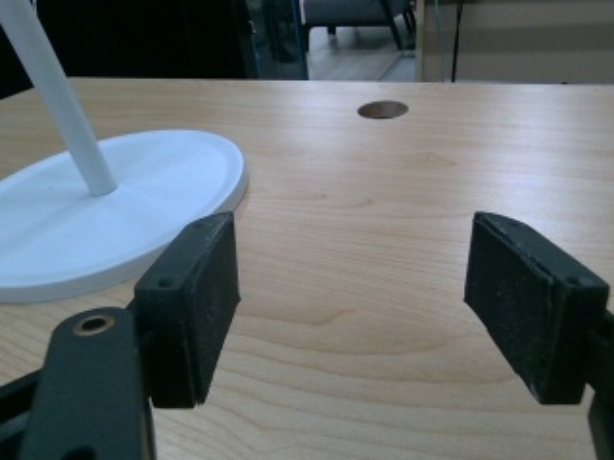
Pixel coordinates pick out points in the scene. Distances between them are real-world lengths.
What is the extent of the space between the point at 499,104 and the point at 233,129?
256 mm

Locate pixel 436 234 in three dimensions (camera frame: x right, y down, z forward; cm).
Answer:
(7.6, 0.3, 24.0)

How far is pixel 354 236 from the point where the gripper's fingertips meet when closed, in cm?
13.8

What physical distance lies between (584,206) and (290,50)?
1.95m

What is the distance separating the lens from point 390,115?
1.281 feet

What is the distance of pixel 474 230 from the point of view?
100 millimetres

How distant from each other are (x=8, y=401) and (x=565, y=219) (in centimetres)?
26.2

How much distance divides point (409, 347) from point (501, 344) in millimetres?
93

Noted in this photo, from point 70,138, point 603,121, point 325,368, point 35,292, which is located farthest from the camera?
point 603,121

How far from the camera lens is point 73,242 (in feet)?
0.87

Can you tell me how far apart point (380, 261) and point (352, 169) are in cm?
10.9

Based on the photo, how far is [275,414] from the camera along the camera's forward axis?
0.537 ft

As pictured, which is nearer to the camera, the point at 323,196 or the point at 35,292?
the point at 35,292

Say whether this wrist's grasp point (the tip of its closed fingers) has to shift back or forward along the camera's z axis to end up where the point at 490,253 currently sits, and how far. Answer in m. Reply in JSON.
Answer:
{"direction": "back", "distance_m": 0.019}

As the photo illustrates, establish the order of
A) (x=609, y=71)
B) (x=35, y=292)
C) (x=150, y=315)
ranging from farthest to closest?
(x=609, y=71) → (x=35, y=292) → (x=150, y=315)

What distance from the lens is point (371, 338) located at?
187 mm

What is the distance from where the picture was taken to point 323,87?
1.580 feet

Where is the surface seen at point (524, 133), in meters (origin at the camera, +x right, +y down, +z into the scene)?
(0.178, -0.079, 0.330)

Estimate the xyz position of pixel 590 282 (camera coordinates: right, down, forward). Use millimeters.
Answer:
(49, 9, 69)

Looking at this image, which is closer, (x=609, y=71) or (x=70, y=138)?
(x=70, y=138)

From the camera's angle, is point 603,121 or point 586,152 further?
point 603,121

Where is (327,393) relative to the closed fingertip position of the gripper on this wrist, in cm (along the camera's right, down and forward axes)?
(-0.7, 6.0, 5.6)

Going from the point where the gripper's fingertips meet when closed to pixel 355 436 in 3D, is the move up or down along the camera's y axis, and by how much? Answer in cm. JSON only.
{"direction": "down", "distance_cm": 6.9}

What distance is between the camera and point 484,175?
28.7cm

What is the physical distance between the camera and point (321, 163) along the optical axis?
0.33m

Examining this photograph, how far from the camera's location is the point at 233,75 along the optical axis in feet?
5.01

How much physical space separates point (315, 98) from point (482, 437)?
0.38 meters
